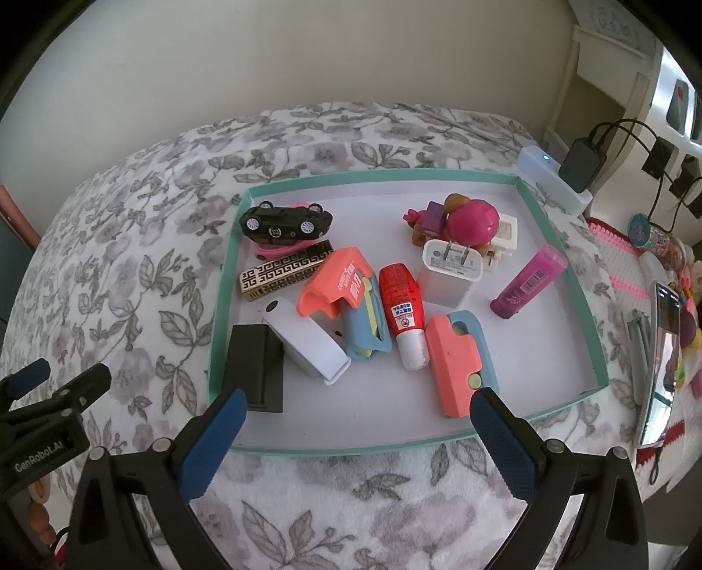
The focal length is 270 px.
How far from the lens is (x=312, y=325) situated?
0.14 m

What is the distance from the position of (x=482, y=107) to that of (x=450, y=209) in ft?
1.36

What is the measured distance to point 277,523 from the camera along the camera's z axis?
0.440ft

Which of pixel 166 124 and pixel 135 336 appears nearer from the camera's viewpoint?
pixel 135 336

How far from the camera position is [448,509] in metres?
0.13

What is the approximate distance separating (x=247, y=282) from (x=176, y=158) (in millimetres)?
365

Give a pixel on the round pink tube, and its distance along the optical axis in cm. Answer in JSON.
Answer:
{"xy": [529, 281], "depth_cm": 14.3}

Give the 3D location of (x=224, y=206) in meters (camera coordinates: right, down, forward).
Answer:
(-0.147, -0.115, 0.262)

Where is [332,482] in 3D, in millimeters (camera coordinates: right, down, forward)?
(-15, 112, 148)

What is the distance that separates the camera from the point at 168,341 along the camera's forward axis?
19.6 centimetres

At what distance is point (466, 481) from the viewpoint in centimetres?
14.2

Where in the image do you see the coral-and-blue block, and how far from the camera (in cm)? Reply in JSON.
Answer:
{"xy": [456, 364], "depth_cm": 15.6}

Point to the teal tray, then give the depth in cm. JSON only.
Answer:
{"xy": [228, 281], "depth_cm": 19.2}

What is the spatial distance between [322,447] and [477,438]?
0.341 ft

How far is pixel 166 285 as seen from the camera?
22.2cm

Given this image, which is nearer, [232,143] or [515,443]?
[515,443]

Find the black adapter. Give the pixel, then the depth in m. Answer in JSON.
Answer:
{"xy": [259, 368], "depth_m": 0.142}

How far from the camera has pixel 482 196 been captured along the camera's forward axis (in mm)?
247

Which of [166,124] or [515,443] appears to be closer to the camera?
[515,443]

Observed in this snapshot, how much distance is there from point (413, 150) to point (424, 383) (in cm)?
26.7

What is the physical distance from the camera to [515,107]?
349mm
